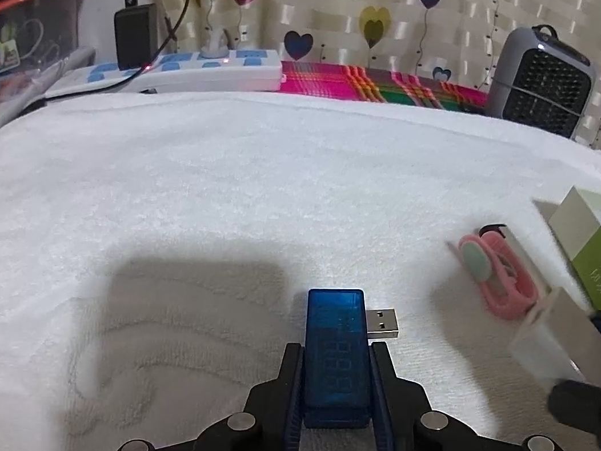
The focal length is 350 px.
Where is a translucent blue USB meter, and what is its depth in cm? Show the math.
Location: (337, 326)
Edge pixels: (303, 358), (369, 358)
Apparent size = 369 - 303 = 66 px
Real size ≈ 2.2 cm
Depth = focal length · real size / apparent size = 350 · 2.2 / 66 = 11.7 cm
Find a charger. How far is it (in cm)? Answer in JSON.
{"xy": [557, 338], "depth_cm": 9.6}
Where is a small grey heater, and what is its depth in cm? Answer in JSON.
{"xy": [540, 89], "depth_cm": 29.3}
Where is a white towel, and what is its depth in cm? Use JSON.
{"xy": [163, 218], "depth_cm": 16.1}
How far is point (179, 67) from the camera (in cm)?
28.3
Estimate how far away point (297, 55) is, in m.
0.47
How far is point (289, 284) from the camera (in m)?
0.15
